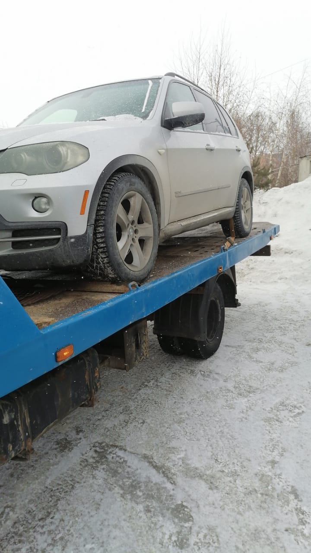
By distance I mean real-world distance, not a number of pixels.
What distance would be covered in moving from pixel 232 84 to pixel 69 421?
15520 millimetres

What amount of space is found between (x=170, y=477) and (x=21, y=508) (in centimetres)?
84

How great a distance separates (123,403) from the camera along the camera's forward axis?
3.41 meters

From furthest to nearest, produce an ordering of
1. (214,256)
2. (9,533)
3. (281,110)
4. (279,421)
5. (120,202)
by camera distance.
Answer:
(281,110), (214,256), (279,421), (120,202), (9,533)

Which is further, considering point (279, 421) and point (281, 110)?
point (281, 110)

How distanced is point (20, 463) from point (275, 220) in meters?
11.2

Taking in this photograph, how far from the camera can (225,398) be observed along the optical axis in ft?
11.1

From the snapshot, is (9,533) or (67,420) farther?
(67,420)

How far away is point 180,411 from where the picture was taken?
3217 mm

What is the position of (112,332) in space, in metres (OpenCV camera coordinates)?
(-0.23, 0.30, 2.19)

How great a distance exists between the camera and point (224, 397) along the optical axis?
3396mm

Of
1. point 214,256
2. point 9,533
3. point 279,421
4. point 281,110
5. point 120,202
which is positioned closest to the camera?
point 9,533

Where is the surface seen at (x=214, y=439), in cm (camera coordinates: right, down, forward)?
(41, 111, 279)

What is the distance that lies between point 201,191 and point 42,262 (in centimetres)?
202

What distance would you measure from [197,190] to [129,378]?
6.13 ft

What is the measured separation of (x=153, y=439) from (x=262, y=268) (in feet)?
22.1

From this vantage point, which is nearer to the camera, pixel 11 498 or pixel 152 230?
pixel 11 498

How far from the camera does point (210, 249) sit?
4.10 metres

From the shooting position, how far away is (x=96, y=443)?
2828mm

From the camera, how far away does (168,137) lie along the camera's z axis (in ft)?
10.9

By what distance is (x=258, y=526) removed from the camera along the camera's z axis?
2.06 meters

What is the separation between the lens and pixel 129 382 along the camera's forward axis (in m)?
3.80

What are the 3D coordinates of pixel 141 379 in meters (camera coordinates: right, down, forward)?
(-0.14, 0.96, 3.85)
